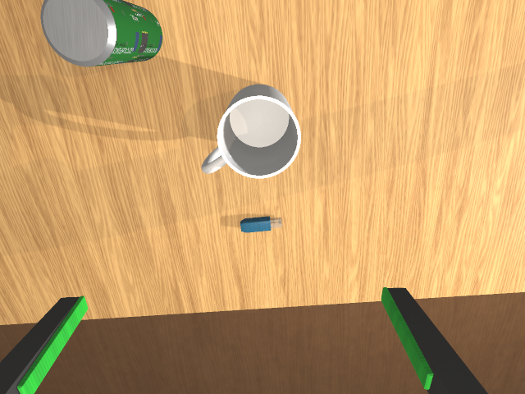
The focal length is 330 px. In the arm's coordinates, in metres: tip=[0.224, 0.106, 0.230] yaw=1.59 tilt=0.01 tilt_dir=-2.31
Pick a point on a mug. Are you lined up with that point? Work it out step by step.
Mug: at (256, 134)
Spot straight below the gripper: (252, 122)
Offset right in the picture ≈ 0.004 m
Offset up in the picture ≈ -0.014 m
Picture right, in the arm's axes = (cos(yaw), sin(yaw)) = (cos(1.59), sin(1.59)) = (-0.019, 1.000)
Picture up, in the arm's axes = (-sin(yaw), cos(yaw)) = (-1.000, -0.019)
Move = offset right × picture right + offset up × picture up = 0.004 × (-0.019, 1.000) + (-0.014) × (-1.000, -0.019) = (0.014, 0.004) m
Target = tip + move = (0.224, 0.106) + (0.014, 0.004) = (0.238, 0.110) m
Length of the move = √(0.014² + 0.004²) = 0.015 m
Lined up (within 0.02 m)? 0.015 < 0.02, so yes
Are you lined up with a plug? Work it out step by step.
Plug: at (260, 224)
Spot straight below the gripper: (252, 122)
Offset right in the picture ≈ 0.005 m
Offset up in the picture ≈ -0.131 m
Picture right, in the arm's axes = (cos(yaw), sin(yaw)) = (cos(1.59), sin(1.59)) = (-0.019, 1.000)
Picture up, in the arm's axes = (-sin(yaw), cos(yaw)) = (-1.000, -0.019)
Move = offset right × picture right + offset up × picture up = 0.005 × (-0.019, 1.000) + (-0.131) × (-1.000, -0.019) = (0.131, 0.007) m
Target = tip + move = (0.224, 0.106) + (0.131, 0.007) = (0.355, 0.113) m
Length of the move = √(0.131² + 0.007²) = 0.131 m
Lined up (within 0.02 m)? 0.131 ≥ 0.02, so no
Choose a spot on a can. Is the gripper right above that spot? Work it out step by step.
Can: at (100, 31)
Spot straight below the gripper: (252, 122)
Offset right in the picture ≈ -0.102 m
Offset up in the picture ≈ 0.092 m
Picture right, in the arm's axes = (cos(yaw), sin(yaw)) = (cos(1.59), sin(1.59)) = (-0.019, 1.000)
Picture up, in the arm's axes = (-sin(yaw), cos(yaw)) = (-1.000, -0.019)
Move = offset right × picture right + offset up × picture up = -0.102 × (-0.019, 1.000) + 0.092 × (-1.000, -0.019) = (-0.090, -0.104) m
Target = tip + move = (0.224, 0.106) + (-0.090, -0.104) = (0.134, 0.002) m
Length of the move = √((-0.090)² + (-0.104)²) = 0.138 m
Lined up (within 0.02 m)? 0.138 ≥ 0.02, so no
